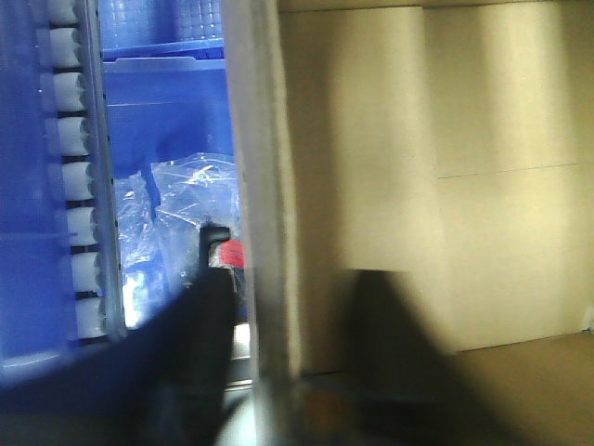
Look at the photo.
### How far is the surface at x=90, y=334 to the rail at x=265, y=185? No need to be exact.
32 cm

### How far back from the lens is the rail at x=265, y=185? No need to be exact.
9 cm

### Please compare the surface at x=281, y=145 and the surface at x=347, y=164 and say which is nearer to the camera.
the surface at x=281, y=145

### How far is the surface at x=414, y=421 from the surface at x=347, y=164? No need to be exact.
25 cm

